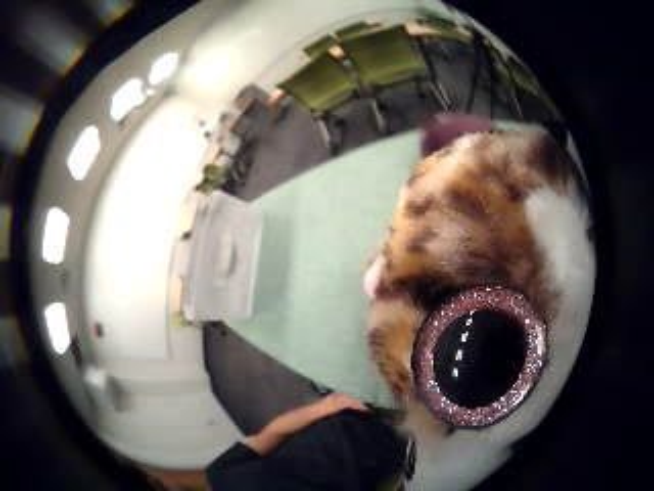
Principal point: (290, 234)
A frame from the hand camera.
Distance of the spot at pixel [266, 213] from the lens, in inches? 17.3 inches
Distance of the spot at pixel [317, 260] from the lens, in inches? 11.3 inches
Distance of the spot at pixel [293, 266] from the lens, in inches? 12.8 inches
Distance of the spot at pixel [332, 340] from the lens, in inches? 8.9 inches
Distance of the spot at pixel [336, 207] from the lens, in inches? 11.2 inches
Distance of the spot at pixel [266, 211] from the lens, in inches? 17.4 inches
